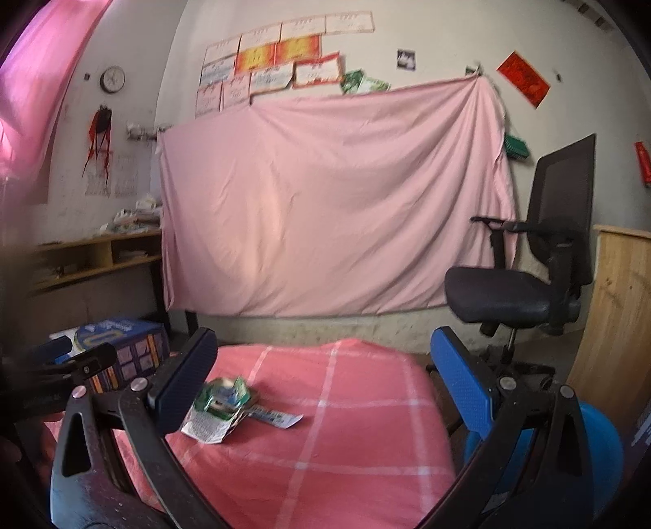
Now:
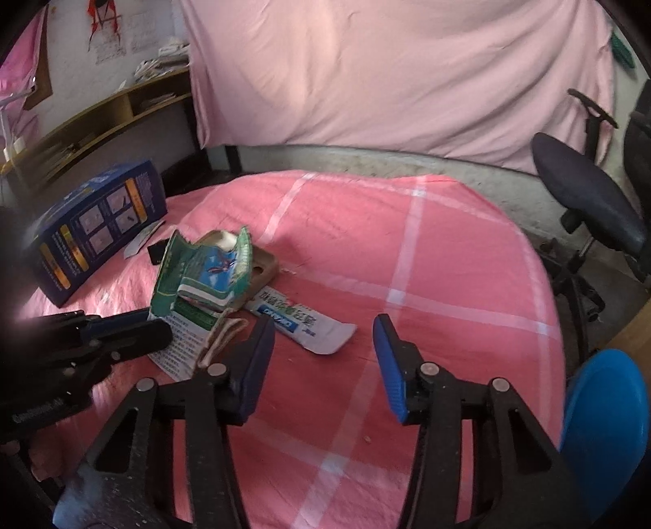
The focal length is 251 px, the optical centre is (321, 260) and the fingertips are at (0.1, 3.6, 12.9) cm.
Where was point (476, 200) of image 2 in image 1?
[372, 348]
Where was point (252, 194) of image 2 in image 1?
[235, 358]
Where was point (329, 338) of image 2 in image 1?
[290, 422]
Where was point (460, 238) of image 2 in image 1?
[358, 372]
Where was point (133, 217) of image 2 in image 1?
[150, 361]
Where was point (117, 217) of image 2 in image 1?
[140, 358]
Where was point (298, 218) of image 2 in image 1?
[266, 372]
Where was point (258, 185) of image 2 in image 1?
[238, 353]
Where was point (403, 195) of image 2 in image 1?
[324, 355]
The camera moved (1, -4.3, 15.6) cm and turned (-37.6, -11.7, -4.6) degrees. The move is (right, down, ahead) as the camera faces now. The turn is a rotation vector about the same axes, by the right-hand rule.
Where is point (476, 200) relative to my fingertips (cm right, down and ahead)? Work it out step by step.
Match in image 1: (372, 348)
Lens distortion: too large to triangulate
Estimated depth ≈ 18.9 cm
Right of the camera ≈ 14.0 cm
Down from the camera ≈ -5.3 cm
From the fingertips = (right, down, depth) - fingertips = (14.0, -5.3, 18.9) - (0.1, 3.6, 12.9) = (13.9, -8.9, 6.0) cm
Between the fingers? no
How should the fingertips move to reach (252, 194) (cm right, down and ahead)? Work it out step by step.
Match in image 1: (235, 358)
Lens distortion: too large to triangulate
Estimated depth ≈ 22.7 cm
Right of the camera ≈ -6.6 cm
Down from the camera ≈ -6.3 cm
From the fingertips = (right, down, depth) - fingertips = (-6.6, -6.3, 22.7) - (0.1, 3.6, 12.9) = (-6.7, -9.9, 9.8) cm
Between the fingers? no
